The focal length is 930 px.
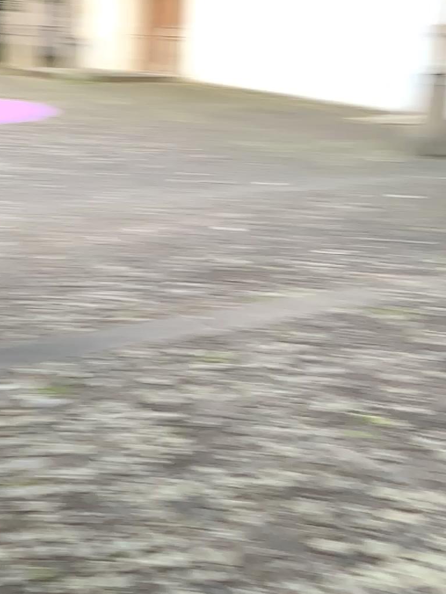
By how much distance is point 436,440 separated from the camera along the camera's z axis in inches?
139

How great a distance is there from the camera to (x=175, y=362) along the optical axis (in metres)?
4.23

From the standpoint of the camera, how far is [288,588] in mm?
2538

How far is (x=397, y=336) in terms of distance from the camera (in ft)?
15.3

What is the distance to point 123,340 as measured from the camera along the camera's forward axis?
4486mm

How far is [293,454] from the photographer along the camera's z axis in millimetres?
3374

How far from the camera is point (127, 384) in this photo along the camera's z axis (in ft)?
13.0

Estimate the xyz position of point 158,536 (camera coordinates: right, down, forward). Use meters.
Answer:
(-0.20, 0.72, 2.77)

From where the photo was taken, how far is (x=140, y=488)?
3.06 m

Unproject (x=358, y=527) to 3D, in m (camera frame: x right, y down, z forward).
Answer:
(0.41, 0.71, 2.88)

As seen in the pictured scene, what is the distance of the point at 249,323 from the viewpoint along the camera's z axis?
4.79m
